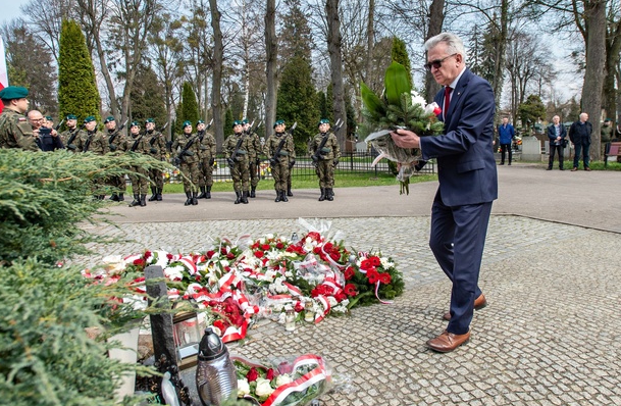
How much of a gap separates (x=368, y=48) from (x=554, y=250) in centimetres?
2272

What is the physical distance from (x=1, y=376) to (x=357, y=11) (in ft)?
123

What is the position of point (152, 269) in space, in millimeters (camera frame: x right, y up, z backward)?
(-914, -387, -2860)

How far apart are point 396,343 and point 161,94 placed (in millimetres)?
47470

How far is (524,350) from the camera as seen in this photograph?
3159 millimetres

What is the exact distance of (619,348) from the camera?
3.11 meters

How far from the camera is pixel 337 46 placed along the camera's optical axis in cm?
1979

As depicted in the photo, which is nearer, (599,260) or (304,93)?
(599,260)

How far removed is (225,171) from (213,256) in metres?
16.2

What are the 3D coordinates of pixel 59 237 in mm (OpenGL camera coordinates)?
(-918, -124, -1826)

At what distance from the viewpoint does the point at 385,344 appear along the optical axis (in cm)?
346

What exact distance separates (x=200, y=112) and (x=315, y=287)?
47371 millimetres

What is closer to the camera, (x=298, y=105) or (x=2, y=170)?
(x=2, y=170)

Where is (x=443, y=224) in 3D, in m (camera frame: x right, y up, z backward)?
(1.03, -0.17, -3.64)

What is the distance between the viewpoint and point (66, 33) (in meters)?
23.8

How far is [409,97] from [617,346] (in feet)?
7.36

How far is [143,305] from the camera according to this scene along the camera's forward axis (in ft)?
11.4

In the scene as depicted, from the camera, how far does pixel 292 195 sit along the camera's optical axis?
533 inches

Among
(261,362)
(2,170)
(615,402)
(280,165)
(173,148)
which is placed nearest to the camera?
(2,170)

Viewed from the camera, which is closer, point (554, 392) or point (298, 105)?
point (554, 392)

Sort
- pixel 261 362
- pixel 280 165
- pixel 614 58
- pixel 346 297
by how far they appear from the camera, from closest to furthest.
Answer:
pixel 261 362
pixel 346 297
pixel 280 165
pixel 614 58

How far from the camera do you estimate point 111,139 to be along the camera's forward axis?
14.1m

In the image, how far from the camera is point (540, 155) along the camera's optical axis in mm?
22259
